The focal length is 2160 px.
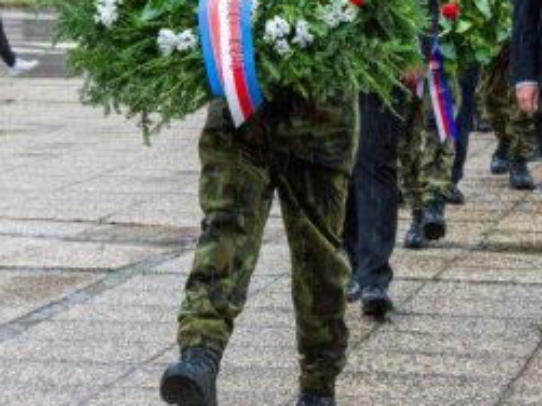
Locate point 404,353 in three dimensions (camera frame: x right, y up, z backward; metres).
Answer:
(0.45, -0.51, -7.33)

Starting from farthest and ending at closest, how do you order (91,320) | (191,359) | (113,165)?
(113,165), (91,320), (191,359)

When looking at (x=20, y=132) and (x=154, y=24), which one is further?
(x=20, y=132)

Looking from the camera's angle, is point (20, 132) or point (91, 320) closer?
point (91, 320)

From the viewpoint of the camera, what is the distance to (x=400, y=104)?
8.28m

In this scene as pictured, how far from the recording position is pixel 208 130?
5872 mm

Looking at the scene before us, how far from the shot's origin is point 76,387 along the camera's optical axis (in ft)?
22.2

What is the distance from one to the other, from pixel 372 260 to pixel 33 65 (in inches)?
546

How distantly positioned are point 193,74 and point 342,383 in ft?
5.06

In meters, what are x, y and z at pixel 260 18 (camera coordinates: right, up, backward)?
(-0.03, 0.49, -5.67)

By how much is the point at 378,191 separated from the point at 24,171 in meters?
5.06

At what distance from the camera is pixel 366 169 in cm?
790

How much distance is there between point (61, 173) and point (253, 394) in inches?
238

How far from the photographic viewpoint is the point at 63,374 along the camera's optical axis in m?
6.96

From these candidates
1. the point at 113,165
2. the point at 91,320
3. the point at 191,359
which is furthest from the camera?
the point at 113,165

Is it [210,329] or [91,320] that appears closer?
[210,329]

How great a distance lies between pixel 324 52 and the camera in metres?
5.67

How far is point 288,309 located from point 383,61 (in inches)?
96.4

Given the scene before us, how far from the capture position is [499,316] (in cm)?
801

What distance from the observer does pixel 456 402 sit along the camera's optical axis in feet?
21.5

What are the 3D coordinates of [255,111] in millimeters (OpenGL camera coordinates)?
(-41, 246, -5791)

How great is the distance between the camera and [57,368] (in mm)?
7055

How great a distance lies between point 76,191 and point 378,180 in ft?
13.5
